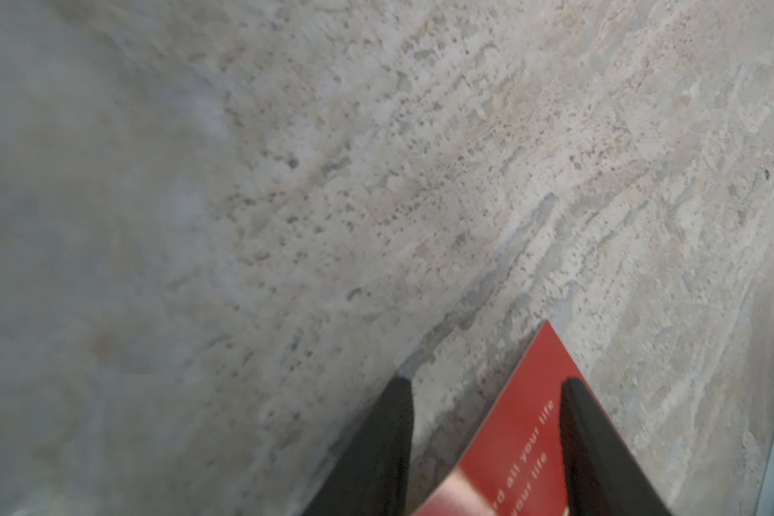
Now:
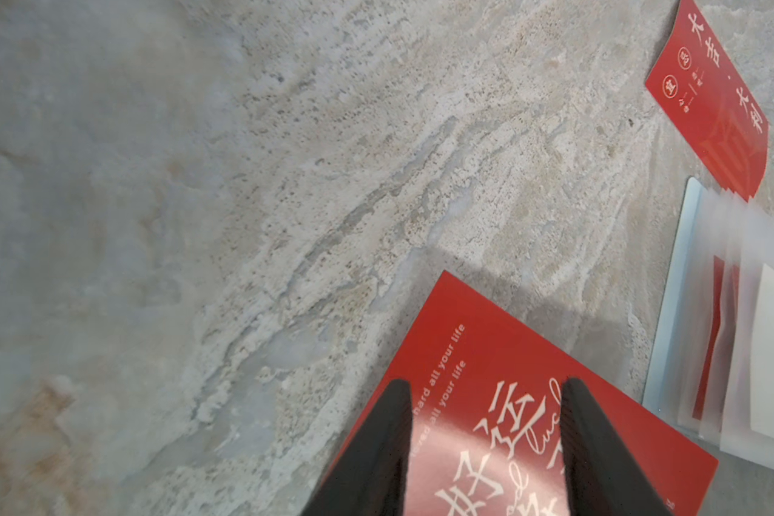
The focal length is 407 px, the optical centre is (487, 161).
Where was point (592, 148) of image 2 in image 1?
[721, 216]
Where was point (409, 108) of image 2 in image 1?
[492, 190]
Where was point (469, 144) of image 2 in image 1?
[570, 233]
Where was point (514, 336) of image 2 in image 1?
out of view
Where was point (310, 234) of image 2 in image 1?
[337, 412]
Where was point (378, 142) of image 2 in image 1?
[445, 249]
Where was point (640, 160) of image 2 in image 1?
out of view
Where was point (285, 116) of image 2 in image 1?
[299, 225]
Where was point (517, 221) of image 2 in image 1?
[626, 336]
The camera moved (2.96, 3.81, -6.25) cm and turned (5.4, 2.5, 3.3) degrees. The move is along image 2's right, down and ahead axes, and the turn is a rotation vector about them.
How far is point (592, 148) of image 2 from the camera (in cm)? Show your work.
Match in image 1: (721, 216)
Lens distortion: small
With the camera's turn undone = (721, 216) rotated by (-5.4, -2.5, -3.3) degrees = (705, 241)
Shift in x = 705 - 592 = 113 px
Pixels from centre = 705 - 487 = 218 px
Depth = (focal length × move right - pixels from centre × move ahead) / shift = (407 × 2.96 - 218 × (-6.25)) / 113 = (1204.72 - (-1362.5)) / 113 = 2567.22 / 113 = 22.7 cm
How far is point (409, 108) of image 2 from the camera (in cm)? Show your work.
Match in image 1: (492, 190)
Lens distortion: small
With the camera's turn undone = (492, 190) rotated by (-5.4, -2.5, -3.3) degrees = (477, 229)
Shift in y = 229 - 108 = 121 px
Pixels from centre = 229 - 161 = 68 px
Depth = (focal length × move down - pixels from centre × move ahead) / shift = (407 × 3.81 - 68 × (-6.25)) / 121 = (1550.67 - (-425)) / 121 = 1975.67 / 121 = 16.3 cm
